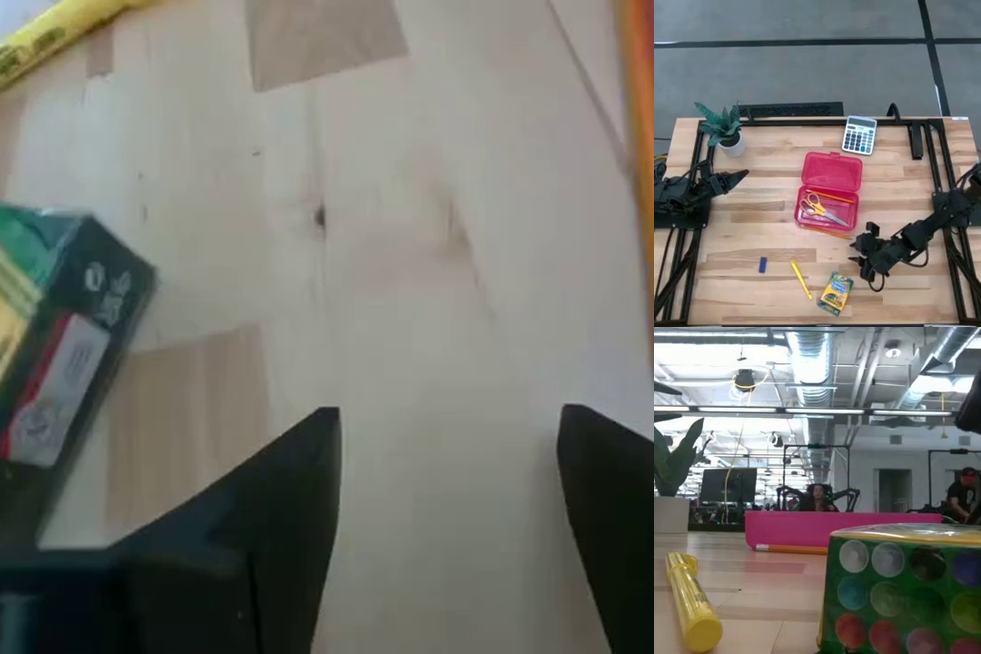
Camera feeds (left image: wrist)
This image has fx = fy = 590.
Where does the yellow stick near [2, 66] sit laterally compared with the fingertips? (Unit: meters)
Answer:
That's 0.139 meters to the left.
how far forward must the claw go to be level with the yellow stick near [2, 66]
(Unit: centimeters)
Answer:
Around 11.7 centimeters to go.
